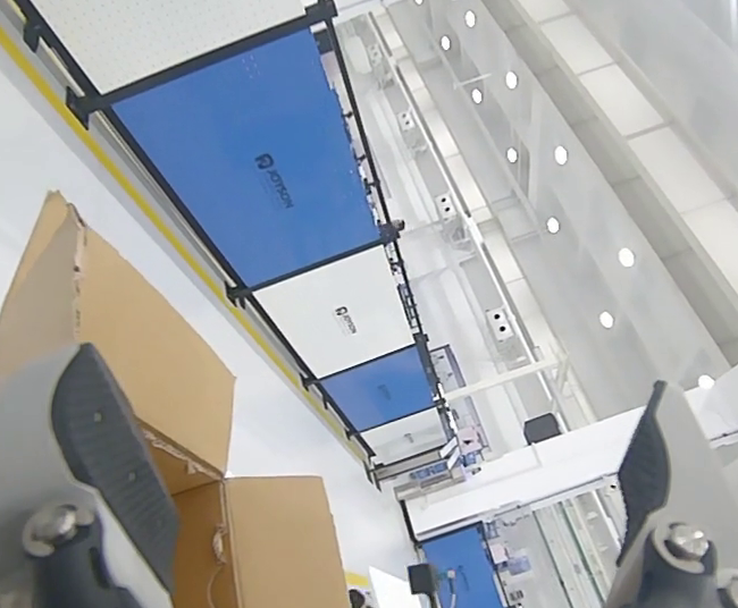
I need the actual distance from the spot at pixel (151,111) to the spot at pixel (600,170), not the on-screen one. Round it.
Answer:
approximately 578 cm
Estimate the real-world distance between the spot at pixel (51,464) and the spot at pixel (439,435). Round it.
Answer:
approximately 654 cm
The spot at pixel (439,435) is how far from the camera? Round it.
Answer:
approximately 637 cm
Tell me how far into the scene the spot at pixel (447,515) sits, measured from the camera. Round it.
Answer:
approximately 645 cm
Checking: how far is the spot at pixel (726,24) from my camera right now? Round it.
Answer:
approximately 532 cm
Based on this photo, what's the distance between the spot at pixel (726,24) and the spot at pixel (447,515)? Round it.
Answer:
approximately 602 cm
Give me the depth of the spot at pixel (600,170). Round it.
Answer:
approximately 681 cm
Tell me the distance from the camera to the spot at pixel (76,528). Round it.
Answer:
approximately 8 cm
